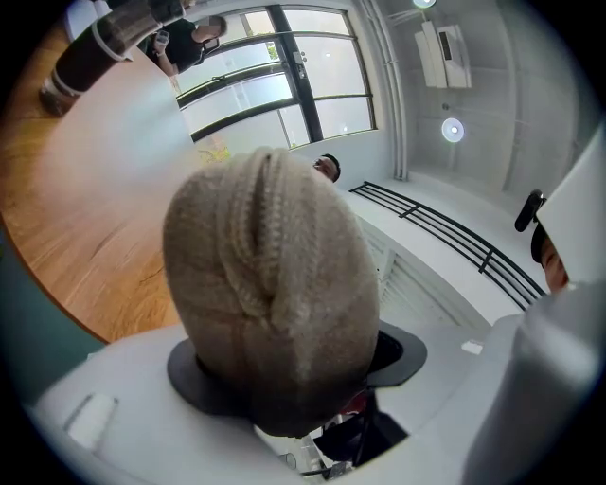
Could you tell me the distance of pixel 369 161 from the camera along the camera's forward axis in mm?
3248

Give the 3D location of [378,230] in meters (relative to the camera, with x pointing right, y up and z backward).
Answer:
(1.174, 0.142, -2.086)

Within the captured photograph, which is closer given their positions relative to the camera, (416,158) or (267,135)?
(267,135)

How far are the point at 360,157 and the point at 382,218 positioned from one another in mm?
1893

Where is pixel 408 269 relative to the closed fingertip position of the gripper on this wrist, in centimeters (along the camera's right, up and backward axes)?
(166.2, -42.0, -183.8)

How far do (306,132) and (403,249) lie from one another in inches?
119.36

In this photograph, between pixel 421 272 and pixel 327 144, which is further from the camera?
pixel 327 144

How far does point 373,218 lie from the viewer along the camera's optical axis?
7.531ft

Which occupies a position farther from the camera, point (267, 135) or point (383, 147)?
point (383, 147)

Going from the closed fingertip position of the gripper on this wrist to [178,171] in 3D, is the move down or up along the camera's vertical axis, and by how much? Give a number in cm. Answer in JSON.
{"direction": "up", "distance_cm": 32.1}

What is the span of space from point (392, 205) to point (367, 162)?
4.810 feet

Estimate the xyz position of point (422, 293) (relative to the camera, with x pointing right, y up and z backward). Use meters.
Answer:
(1.856, -0.832, -1.766)

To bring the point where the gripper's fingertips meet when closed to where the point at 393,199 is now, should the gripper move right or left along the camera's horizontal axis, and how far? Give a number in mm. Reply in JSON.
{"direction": "right", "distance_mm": 1931}

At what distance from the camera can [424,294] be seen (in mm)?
1732

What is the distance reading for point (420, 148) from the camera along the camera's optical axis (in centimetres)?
298.3

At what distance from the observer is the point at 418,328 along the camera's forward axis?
1.989 meters

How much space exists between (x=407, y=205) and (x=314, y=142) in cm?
235.2

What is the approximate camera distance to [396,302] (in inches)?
99.18

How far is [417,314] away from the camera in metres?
1.990

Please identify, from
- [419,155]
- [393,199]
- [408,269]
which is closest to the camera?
[408,269]

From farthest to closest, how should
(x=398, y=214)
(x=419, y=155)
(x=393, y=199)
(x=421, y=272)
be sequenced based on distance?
1. (x=419, y=155)
2. (x=393, y=199)
3. (x=398, y=214)
4. (x=421, y=272)

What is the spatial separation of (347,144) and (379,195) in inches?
55.01

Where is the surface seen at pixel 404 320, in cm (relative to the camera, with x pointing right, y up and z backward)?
(211.3, -168.8, -237.7)

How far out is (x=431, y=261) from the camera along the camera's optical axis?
1.384 meters

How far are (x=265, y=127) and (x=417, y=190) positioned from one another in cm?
372.3

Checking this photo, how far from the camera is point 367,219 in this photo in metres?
2.307

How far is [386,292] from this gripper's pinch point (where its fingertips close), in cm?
336.6
